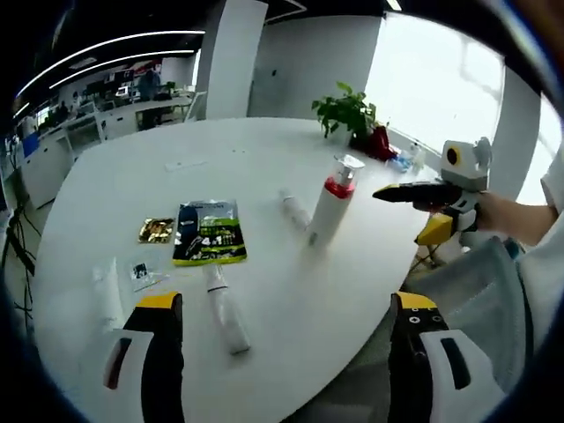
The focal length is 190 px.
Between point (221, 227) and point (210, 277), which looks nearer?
point (210, 277)

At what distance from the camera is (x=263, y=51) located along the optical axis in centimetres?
260.3

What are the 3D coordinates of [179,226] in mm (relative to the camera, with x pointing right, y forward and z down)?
(-189, 293, 26)

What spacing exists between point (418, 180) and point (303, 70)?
8.539ft

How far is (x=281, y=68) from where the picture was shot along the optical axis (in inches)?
100.82

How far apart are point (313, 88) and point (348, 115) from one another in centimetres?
211.5

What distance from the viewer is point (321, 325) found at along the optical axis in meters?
0.21

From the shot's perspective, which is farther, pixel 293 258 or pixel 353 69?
pixel 353 69

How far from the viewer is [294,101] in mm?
2705

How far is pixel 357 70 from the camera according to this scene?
185.3cm

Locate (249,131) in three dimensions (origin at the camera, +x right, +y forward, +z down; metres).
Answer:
(-0.173, 0.833, -0.385)

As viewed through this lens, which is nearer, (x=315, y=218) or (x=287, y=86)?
(x=315, y=218)

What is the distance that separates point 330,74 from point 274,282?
113.28 inches

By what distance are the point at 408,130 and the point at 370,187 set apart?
1932 millimetres

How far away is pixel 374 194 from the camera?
27.4cm

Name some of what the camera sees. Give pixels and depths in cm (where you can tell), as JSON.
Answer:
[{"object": "small sachet", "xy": [141, 271], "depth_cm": 20.7}, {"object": "clear cap", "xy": [349, 163]}, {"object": "small gold packet", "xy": [157, 231], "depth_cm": 27.4}, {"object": "white round worktop", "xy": [133, 176], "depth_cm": 38.6}, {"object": "green potted plant", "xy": [346, 110], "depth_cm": 81.1}, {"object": "small white tube", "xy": [295, 210], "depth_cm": 35.8}]

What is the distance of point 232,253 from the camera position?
27.8cm

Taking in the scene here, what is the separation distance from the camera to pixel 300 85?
2.50m
